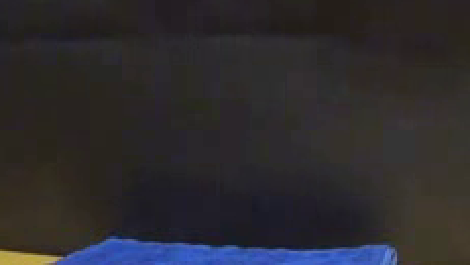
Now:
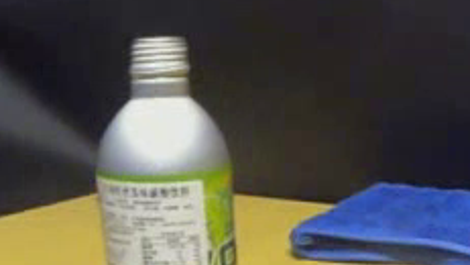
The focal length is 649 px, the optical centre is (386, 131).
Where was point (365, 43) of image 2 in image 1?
[81, 108]
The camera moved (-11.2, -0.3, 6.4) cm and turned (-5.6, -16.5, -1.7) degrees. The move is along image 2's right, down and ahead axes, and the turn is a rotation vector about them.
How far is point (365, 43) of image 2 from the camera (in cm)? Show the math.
In image 1: (81, 108)
Lens distortion: too large to triangulate
Depth: about 66.4 cm
